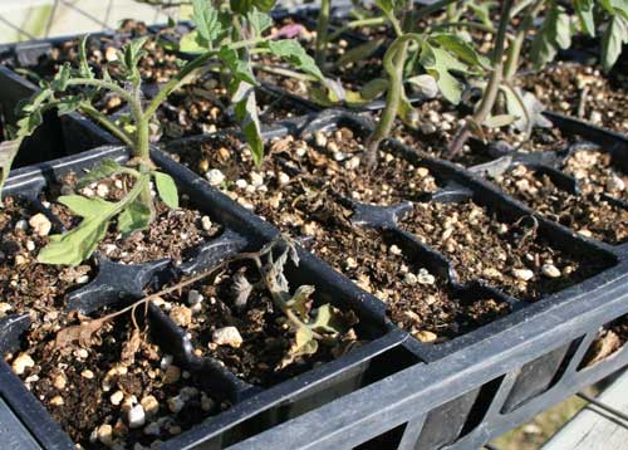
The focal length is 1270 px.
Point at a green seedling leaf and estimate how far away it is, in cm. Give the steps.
Position in the image: (249, 120)
Opposite edges: (240, 81), (259, 166)
Apparent size = sqrt((259 - 240)**2 + (166 - 81)**2) = 87 px
Real size ~ 3.0 cm
Distance from the camera = focal length * real size / apparent size = 1270 * 3.0 / 87 = 43.8 cm
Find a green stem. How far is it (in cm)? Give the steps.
Position in the image: (391, 94)
Opposite edges: (371, 167), (406, 34)
Apparent size = sqrt((406 - 371)**2 + (167 - 34)**2) = 138 px
Real size ~ 5.1 cm
Distance from the camera = focal length * real size / apparent size = 1270 * 5.1 / 138 = 46.9 cm
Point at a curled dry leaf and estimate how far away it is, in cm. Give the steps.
Position in the image: (79, 333)
Opposite edges: (55, 343), (107, 318)
Apparent size = sqrt((107 - 55)**2 + (343 - 318)**2) = 58 px
Real size ~ 1.7 cm
Distance from the camera = focal length * real size / apparent size = 1270 * 1.7 / 58 = 37.2 cm
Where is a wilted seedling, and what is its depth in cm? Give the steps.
Position in the image: (269, 283)
Opposite edges: (58, 333), (352, 316)
Apparent size = sqrt((352 - 58)**2 + (333 - 316)**2) = 294 px
Real size ~ 9.0 cm
Distance from the camera = focal length * real size / apparent size = 1270 * 9.0 / 294 = 38.9 cm
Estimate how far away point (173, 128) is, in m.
0.514
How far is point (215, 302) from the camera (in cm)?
40.7
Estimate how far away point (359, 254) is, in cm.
43.7
